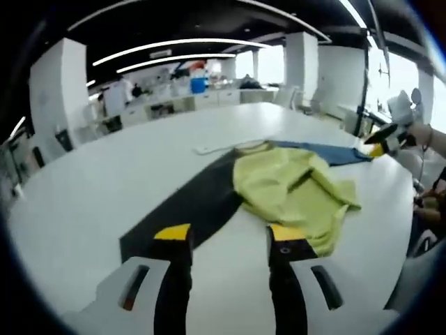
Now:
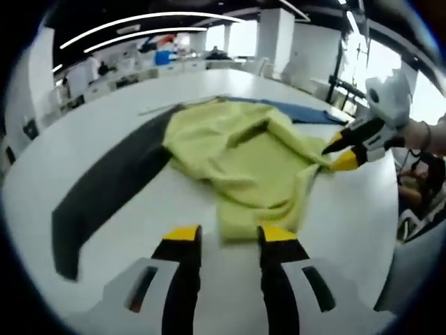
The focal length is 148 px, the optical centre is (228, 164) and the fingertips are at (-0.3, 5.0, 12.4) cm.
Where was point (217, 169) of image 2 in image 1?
[282, 213]
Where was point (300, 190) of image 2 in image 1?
[335, 226]
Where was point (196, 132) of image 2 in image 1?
[261, 182]
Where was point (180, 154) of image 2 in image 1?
[253, 201]
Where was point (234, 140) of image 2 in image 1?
[289, 188]
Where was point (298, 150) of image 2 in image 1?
[334, 194]
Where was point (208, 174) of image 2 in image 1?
[278, 217]
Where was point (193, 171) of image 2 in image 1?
[266, 214]
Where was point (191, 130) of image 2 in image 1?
[257, 180]
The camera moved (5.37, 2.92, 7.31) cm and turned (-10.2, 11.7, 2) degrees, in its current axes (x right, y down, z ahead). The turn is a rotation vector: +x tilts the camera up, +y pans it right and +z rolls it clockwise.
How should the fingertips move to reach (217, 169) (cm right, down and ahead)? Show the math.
Match in image 1: (282, 213)
Lens distortion: too large to triangulate
Depth by eye ≈ 17.0 cm
Right of the camera = (x - centre x) · depth / focal length = (217 - 228) · 17.0 / 148 = -1.3 cm
Down from the camera = (y - centre y) · depth / focal length = (169 - 164) · 17.0 / 148 = 0.6 cm
Offset = (right, down, depth) - fingertips = (-1.3, 0.6, 17.0) - (-0.3, 5.0, 12.4) = (-1.0, -4.4, 4.6) cm
Would the fingertips close on that exact spot? no
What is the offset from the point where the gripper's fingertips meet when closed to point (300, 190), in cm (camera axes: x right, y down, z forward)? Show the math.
Match in image 1: (335, 226)
Lens distortion: too large to triangulate
Depth by eye ≈ 14.9 cm
Right of the camera ≈ 7.9 cm
Down from the camera ≈ 2.9 cm
Offset = (right, down, depth) - fingertips = (7.9, 2.9, 14.9) - (-0.3, 5.0, 12.4) = (8.2, -2.1, 2.5) cm
Would the fingertips close on that exact spot? no
